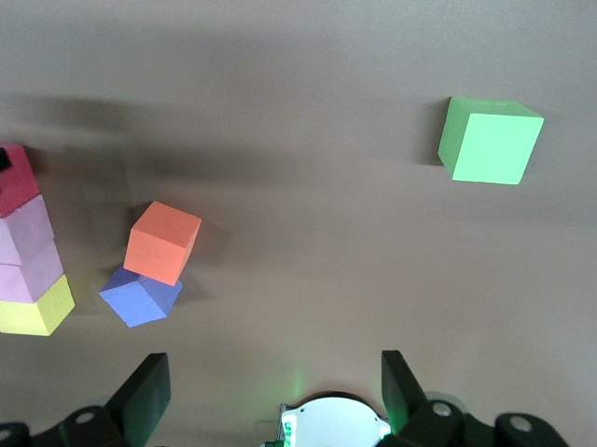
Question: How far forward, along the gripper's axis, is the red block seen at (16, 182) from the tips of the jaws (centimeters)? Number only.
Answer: 24.2

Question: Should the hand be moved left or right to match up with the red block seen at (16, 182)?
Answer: left

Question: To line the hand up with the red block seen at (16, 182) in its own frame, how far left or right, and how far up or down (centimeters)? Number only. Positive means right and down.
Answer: [-29.9, -8.0]

